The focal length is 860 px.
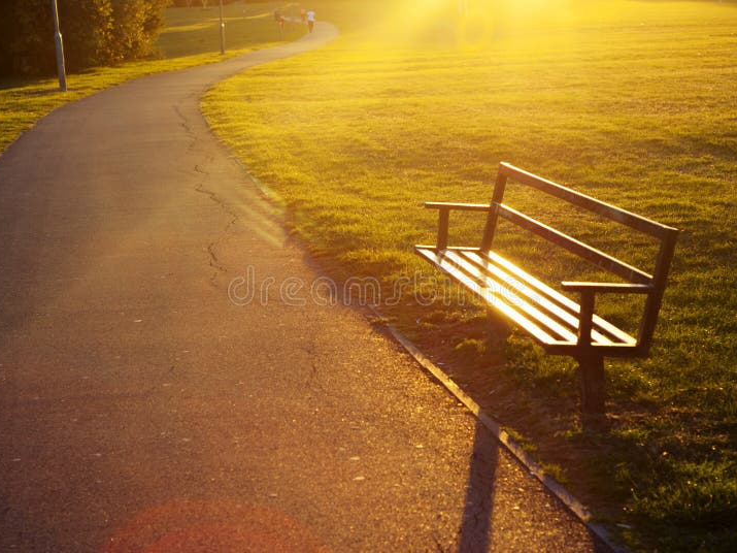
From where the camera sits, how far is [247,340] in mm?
6152

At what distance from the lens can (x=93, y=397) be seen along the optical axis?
206 inches

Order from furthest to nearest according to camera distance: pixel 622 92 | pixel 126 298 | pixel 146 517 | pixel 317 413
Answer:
pixel 622 92 → pixel 126 298 → pixel 317 413 → pixel 146 517

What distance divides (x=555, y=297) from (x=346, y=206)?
16.7 feet

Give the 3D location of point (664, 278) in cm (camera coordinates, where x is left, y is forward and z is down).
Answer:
(-152, 442, 1)

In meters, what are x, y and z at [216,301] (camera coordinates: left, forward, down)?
(1.23, 7.05, 0.21)

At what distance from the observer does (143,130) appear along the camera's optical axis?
17707 mm

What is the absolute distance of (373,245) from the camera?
8.55 meters

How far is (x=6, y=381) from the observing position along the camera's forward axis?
18.2 feet

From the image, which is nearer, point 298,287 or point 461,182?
point 298,287

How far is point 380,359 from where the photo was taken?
5.77 m

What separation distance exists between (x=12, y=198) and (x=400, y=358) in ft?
25.0

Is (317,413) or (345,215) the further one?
(345,215)

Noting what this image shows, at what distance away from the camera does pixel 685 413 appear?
15.5ft

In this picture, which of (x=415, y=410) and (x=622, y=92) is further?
(x=622, y=92)

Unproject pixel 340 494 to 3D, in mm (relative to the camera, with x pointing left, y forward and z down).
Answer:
(130, 4054, 1023)

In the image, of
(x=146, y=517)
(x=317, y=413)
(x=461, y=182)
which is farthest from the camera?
(x=461, y=182)

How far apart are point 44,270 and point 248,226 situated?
2.32 meters

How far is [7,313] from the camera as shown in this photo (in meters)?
6.91

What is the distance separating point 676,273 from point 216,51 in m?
43.1

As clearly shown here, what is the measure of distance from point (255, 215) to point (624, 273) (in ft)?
19.9

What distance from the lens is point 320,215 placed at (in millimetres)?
9878

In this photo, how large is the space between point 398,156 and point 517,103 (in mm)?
8078
